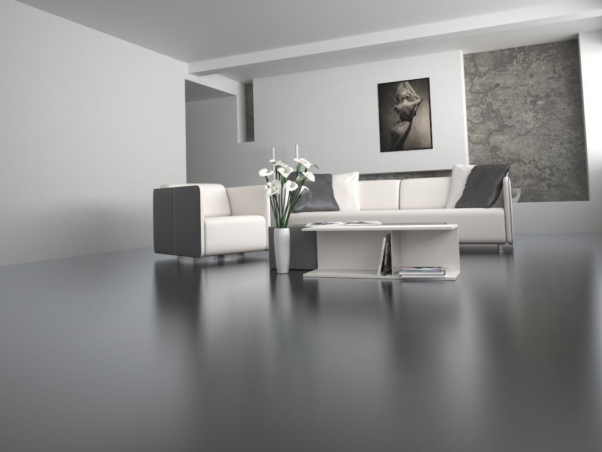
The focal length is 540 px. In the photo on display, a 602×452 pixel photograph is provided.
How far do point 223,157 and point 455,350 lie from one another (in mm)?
7381

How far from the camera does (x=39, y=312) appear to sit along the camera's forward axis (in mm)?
2656

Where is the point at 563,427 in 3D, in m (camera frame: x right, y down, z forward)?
(0.56, 0.42, 1.19)

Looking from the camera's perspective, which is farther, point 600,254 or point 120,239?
point 120,239

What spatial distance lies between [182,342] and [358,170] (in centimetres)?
609

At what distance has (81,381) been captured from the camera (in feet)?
5.22

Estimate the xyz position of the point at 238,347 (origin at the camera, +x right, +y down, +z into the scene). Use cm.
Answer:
(-21, 41, 190)

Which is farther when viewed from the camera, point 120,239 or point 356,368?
point 120,239

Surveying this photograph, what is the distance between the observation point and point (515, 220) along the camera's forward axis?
22.9 ft

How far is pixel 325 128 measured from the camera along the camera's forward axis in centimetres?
801

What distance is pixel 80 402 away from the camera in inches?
56.2

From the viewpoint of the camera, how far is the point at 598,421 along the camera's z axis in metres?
1.22

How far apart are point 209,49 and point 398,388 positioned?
6089 millimetres

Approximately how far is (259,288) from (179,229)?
1.83m

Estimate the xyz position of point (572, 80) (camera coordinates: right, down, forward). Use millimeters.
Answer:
(3550, -1899, 6845)

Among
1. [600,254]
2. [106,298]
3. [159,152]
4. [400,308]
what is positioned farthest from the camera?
[159,152]

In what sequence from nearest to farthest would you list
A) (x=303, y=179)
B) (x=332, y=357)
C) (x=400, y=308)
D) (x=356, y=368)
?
(x=356, y=368), (x=332, y=357), (x=400, y=308), (x=303, y=179)

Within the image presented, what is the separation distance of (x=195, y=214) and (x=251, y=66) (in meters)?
3.29

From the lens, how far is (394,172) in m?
7.61

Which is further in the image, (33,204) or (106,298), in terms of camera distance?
(33,204)

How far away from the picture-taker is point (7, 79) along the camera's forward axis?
4.88 meters

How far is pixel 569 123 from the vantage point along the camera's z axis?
22.6ft

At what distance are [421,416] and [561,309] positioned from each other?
136 centimetres
